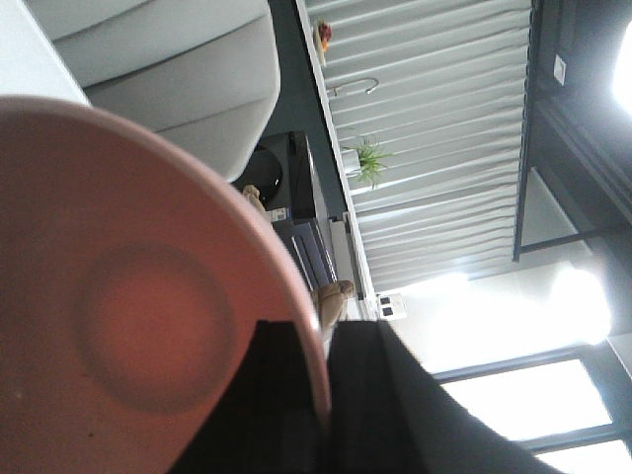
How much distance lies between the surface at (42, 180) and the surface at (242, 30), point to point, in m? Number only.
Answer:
0.916
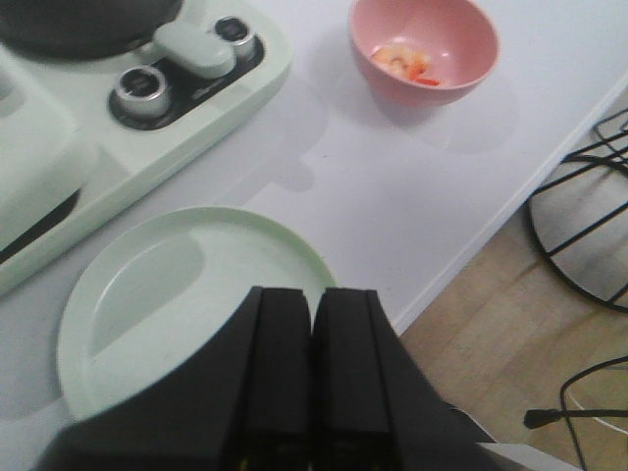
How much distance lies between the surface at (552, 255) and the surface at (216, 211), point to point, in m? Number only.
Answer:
1.225
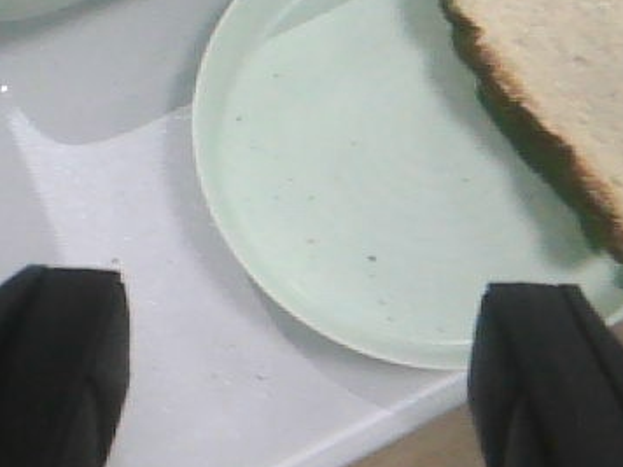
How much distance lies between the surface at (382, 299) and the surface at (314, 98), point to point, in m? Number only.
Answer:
0.081
